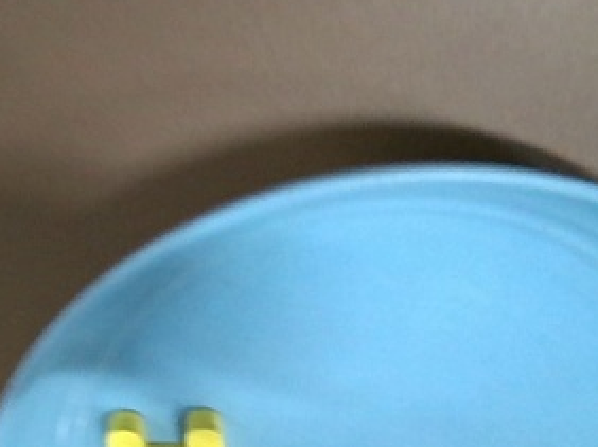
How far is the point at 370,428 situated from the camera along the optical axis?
0.707 ft

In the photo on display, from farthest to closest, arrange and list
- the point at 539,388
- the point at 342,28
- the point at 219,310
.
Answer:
1. the point at 539,388
2. the point at 219,310
3. the point at 342,28

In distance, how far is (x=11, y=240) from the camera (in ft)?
0.596

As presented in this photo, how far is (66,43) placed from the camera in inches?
6.40

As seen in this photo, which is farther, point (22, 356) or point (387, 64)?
point (22, 356)

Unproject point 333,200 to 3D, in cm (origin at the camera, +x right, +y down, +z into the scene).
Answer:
(0.7, -0.5, 17.9)

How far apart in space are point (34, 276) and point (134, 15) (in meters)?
0.066

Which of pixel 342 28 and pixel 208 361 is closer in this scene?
pixel 342 28

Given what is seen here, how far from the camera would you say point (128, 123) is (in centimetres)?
17.2

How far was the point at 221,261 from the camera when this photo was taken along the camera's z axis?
185 mm

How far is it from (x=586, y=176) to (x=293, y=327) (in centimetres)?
7.2

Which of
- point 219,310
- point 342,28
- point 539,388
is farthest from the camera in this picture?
point 539,388

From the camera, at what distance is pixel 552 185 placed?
0.531 feet

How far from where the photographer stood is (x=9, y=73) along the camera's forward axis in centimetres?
16.4

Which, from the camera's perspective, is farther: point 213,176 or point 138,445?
point 138,445

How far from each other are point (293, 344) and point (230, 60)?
0.072 meters

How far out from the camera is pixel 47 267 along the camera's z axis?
18.6 centimetres

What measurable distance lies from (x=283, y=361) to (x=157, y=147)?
6.3cm

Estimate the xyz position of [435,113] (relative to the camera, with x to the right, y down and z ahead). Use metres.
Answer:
(0.028, -0.023, 0.179)

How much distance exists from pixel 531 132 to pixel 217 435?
10.1 centimetres

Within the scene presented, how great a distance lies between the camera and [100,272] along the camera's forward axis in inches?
7.40

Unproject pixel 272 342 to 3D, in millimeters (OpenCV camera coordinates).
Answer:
(-7, 29, 200)

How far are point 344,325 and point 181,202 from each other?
0.050m
